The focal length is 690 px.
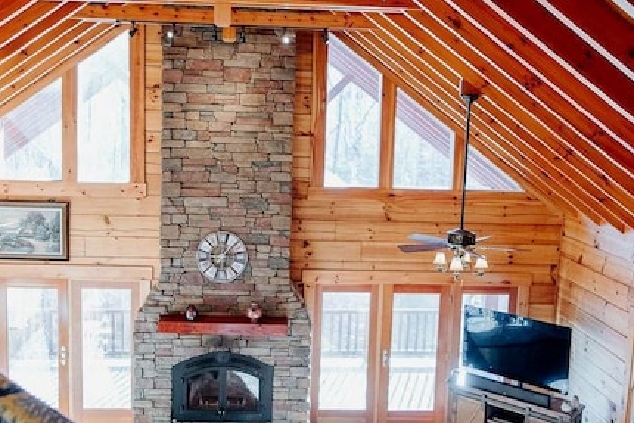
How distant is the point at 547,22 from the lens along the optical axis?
3.65 m

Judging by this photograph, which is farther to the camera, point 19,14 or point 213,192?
point 213,192

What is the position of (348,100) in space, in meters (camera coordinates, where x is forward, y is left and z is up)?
(8.25, -0.38, 1.32)

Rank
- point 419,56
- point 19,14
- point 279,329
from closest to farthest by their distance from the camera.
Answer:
1. point 19,14
2. point 419,56
3. point 279,329

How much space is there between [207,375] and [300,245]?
1844mm

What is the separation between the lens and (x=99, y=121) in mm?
8086

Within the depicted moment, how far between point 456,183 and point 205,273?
3164 mm

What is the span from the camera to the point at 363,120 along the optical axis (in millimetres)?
8306

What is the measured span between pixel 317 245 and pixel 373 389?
1986mm

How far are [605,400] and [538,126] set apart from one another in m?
3.49

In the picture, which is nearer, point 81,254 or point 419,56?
point 419,56

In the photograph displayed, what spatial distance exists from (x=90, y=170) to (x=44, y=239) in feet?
3.18

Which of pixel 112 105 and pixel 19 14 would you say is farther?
pixel 112 105

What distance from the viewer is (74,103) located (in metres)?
8.04

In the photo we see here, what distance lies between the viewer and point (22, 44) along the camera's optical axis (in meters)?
5.83

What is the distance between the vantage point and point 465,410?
317 inches

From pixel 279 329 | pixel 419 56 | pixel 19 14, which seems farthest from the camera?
pixel 279 329

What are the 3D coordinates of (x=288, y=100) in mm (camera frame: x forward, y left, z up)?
(7636, 319, 1224)

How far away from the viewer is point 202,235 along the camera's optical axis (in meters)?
7.74

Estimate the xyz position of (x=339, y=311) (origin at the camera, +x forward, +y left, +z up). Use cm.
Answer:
(853, -28, -124)

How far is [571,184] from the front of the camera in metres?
6.90

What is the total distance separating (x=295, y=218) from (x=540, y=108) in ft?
12.3

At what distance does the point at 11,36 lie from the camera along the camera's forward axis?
5.27 m
